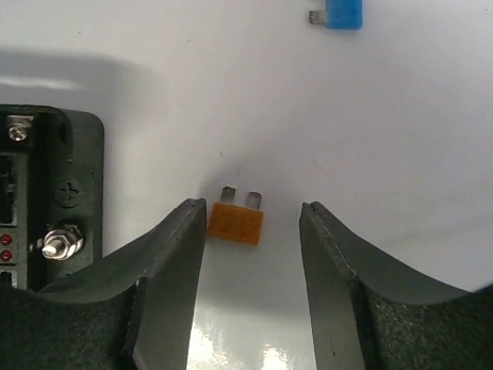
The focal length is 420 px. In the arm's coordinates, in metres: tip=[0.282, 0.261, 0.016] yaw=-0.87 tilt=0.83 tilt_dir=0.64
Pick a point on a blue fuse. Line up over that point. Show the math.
Blue fuse: at (344, 13)
Going straight down, the gripper lands at: (244, 209)
Error right in the image ≈ 0.036 m
Error up in the image ≈ 0.069 m
Image right, in the arm's axes = (cos(yaw), sin(yaw)) = (cos(-0.87), sin(-0.87)) = (0.645, -0.764)
Image up, in the arm's axes = (-sin(yaw), cos(yaw)) = (0.764, 0.645)
Move = error right × image right + error up × image up = 0.036 × (0.645, -0.764) + 0.069 × (0.764, 0.645) = (0.076, 0.017) m
Goal = tip + move = (0.282, 0.261) + (0.076, 0.017) = (0.358, 0.278) m
Length of the move = √(0.076² + 0.017²) = 0.078 m
Lined up already (within 0.02 m)? 0.078 ≥ 0.02, so no
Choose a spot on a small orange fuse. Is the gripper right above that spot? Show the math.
Small orange fuse: at (234, 223)
Going straight down, the gripper lands at: (244, 209)
Error right in the image ≈ -0.003 m
Error up in the image ≈ -0.005 m
Image right, in the arm's axes = (cos(yaw), sin(yaw)) = (cos(-0.87), sin(-0.87)) = (0.645, -0.764)
Image up, in the arm's axes = (-sin(yaw), cos(yaw)) = (0.764, 0.645)
Move = error right × image right + error up × image up = -0.003 × (0.645, -0.764) + (-0.005) × (0.764, 0.645) = (-0.006, -0.001) m
Goal = tip + move = (0.282, 0.261) + (-0.006, -0.001) = (0.276, 0.260) m
Length of the move = √((-0.006)² + (-0.001)²) = 0.006 m
Lined up (within 0.02 m)? 0.006 < 0.02, so yes
